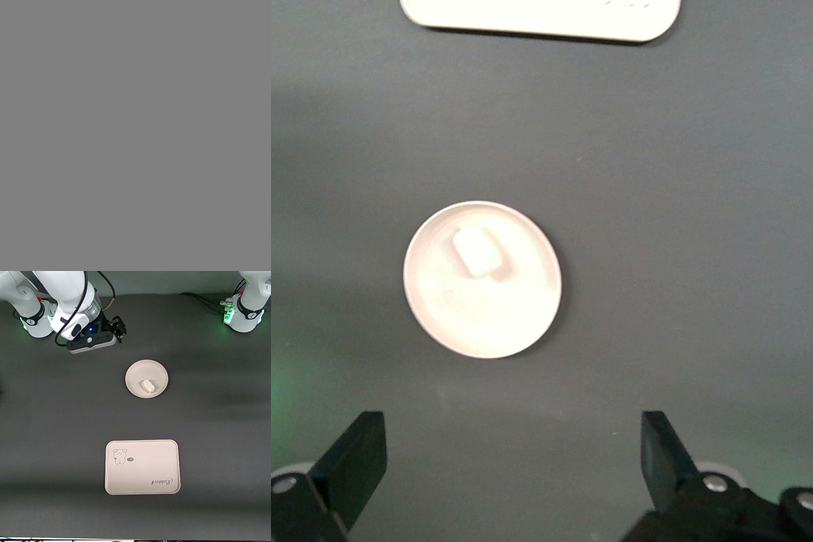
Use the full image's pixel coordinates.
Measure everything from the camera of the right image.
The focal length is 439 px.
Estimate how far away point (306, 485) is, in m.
0.110
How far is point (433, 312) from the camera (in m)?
0.563
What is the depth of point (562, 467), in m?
0.601
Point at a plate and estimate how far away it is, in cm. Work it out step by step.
Location: (508, 316)
Opposite edges: (403, 280), (561, 280)
Apparent size = 561 - 403 = 158 px
Real size ≈ 19.8 cm
Distance from the camera = focal length * real size / apparent size = 439 * 19.8 / 158 = 55.0 cm
